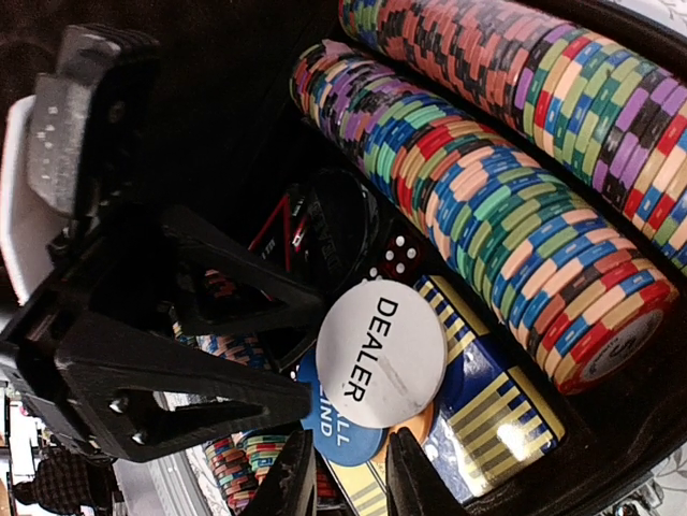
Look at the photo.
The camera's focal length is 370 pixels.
Please tell me the depth of point (585, 318) as seen from the camera.
a) 1.3in b) 2.6in c) 0.7in d) 5.1in
b
Can you tell how far point (492, 398) is from the camera?
a) 6.4in b) 3.7in
b
Checking: how far is point (461, 390) from my camera right now?
a) 4.0in b) 16.1in c) 8.0in d) 32.6in
a
1in: is point (601, 133) farther than that from the camera?
a) No b) Yes
b
Between point (483, 253) and point (195, 470), which is further from where the shot was taken?
a) point (195, 470) b) point (483, 253)
a
Not the pixel distance, the real one: how far is point (527, 332) from point (585, 318)?
0.6in
